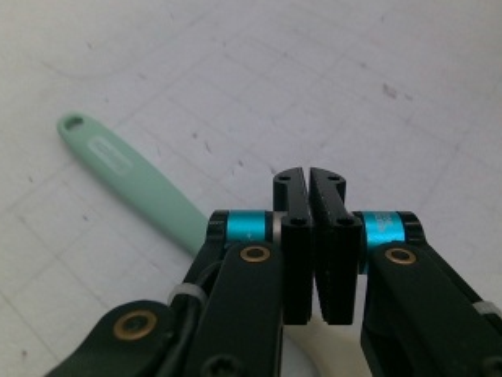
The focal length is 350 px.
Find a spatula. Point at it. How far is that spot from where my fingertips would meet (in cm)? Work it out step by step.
Where the fingertips would meet: at (301, 205), depth ~ 11.4 cm
Spatula: at (134, 186), depth ~ 14.3 cm
Ahead = object depth - fingertip depth = 14.3 - 11.4 = 2.9 cm
Right of the fingertips ~ -6.5 cm
Down from the fingertips ~ -0.6 cm
Distance = sqrt(ahead**2 + right**2 + down**2) = sqrt(2.9**2 + (-6.5)**2 + (-0.6)**2) = 7.1 cm
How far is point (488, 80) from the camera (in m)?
0.180
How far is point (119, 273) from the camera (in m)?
0.125
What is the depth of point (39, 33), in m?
0.193
